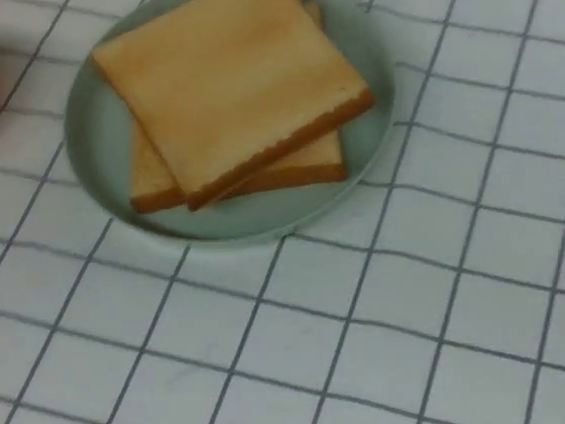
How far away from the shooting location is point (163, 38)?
1.713 ft

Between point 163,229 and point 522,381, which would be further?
point 163,229

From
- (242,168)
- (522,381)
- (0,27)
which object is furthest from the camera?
(0,27)

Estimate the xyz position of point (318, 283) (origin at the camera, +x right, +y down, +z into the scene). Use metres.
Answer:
(0.018, 0.037, 0.468)

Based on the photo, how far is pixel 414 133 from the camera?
1.665 feet

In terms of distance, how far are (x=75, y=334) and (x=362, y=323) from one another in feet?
0.481

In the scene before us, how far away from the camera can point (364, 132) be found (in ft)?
1.660

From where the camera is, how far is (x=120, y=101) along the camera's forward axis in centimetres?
53.9

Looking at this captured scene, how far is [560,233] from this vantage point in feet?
1.514

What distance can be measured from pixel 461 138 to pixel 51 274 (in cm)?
23.3

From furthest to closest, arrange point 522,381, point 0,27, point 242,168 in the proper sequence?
point 0,27
point 242,168
point 522,381

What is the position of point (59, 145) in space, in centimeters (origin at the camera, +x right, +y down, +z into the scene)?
(-12.8, -3.8, 54.2)

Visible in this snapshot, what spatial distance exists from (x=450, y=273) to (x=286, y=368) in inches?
3.79

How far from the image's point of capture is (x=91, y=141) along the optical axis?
20.74 inches

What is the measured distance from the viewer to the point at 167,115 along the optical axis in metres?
0.493

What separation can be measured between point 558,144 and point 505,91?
0.047m

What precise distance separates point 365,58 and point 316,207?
102 mm

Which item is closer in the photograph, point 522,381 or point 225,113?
point 522,381

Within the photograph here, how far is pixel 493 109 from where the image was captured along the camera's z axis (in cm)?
51.0

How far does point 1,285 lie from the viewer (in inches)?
19.55

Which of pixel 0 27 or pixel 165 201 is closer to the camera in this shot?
pixel 165 201

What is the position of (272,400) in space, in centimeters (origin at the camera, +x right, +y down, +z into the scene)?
(-0.5, 9.0, 43.7)

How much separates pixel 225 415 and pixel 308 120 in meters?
0.157
